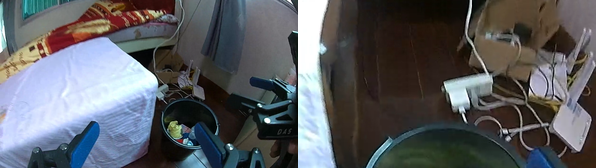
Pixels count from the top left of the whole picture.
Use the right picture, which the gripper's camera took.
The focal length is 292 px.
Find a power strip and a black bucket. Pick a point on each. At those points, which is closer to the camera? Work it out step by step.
Power strip: at (468, 90), depth ~ 76.3 cm
Black bucket: at (449, 144), depth ~ 46.1 cm
Depths: 46.1 < 76.3
Answer: black bucket
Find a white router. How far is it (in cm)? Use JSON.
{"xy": [572, 121], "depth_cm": 68.9}
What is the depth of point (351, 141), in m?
0.586
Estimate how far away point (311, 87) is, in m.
0.272
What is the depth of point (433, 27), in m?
1.066
